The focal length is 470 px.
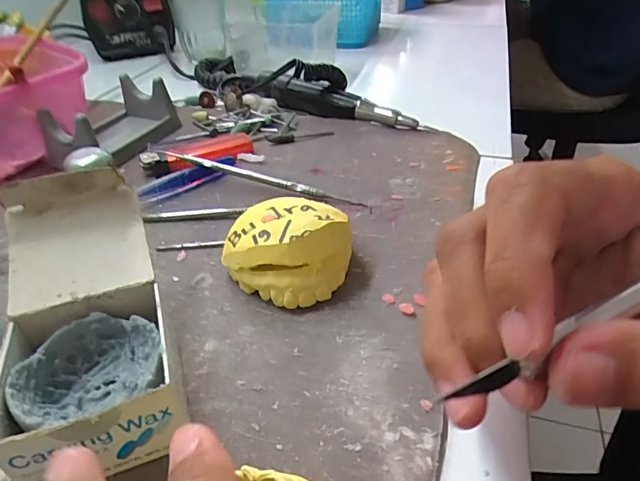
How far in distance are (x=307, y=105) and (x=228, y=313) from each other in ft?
0.796

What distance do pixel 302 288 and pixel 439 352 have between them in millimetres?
87

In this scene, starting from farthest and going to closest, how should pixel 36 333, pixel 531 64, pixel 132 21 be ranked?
1. pixel 531 64
2. pixel 132 21
3. pixel 36 333

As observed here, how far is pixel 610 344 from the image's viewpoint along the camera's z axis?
0.364 ft

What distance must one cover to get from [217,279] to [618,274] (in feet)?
0.561

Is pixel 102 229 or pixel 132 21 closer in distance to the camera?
pixel 102 229

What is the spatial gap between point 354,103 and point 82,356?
281 mm

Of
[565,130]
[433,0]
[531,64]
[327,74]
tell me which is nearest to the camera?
[327,74]

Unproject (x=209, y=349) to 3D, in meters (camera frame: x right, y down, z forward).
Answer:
(-0.048, 0.047, 0.201)

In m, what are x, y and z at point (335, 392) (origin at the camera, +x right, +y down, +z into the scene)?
(0.006, 0.059, 0.182)

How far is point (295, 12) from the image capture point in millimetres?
547

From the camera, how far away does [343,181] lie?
31.6 centimetres

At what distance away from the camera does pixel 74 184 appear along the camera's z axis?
199 millimetres

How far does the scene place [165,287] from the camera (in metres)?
0.236

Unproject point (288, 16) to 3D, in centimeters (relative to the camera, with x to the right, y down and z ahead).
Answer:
(-3.7, -26.4, 55.3)

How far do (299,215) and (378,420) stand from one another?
98 mm

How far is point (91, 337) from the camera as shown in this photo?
184mm

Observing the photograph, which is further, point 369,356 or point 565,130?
point 565,130

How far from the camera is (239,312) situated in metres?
0.217

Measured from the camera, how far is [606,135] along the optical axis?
4.221 feet

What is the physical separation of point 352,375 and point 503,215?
0.097 meters

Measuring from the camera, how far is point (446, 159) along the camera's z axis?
33.3 cm
